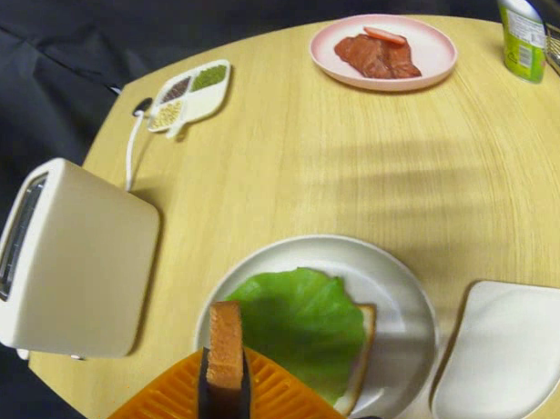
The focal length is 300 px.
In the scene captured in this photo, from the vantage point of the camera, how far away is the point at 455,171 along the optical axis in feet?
0.839

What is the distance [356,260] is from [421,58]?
1.071 feet

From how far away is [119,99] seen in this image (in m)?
0.628

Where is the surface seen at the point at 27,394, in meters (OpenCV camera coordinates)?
(-0.745, 0.652, 0.484)

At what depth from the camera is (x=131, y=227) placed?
1.002ft

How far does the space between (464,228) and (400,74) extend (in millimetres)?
211

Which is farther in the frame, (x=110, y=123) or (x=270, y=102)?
(x=110, y=123)

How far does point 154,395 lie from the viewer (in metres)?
0.081

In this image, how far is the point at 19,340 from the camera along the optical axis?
0.160m

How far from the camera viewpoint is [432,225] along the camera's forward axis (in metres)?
0.244

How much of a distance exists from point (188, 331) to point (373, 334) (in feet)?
0.621

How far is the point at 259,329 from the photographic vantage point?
0.228m

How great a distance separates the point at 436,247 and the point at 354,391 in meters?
0.152

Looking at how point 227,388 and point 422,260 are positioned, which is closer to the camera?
point 227,388

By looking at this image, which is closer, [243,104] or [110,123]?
[243,104]

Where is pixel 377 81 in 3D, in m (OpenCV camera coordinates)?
(0.116, -0.166, 0.299)

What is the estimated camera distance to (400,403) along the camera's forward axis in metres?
0.169

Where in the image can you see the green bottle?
(523, 40)
